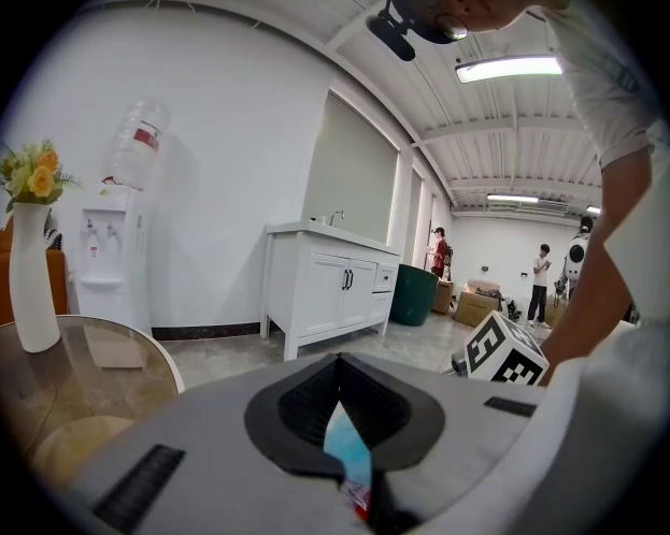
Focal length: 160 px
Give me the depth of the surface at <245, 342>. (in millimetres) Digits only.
980
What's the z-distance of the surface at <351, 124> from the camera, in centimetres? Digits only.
154.7
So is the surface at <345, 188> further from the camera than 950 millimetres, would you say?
yes
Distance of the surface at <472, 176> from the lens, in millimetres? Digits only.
2682
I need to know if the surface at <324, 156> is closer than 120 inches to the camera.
yes
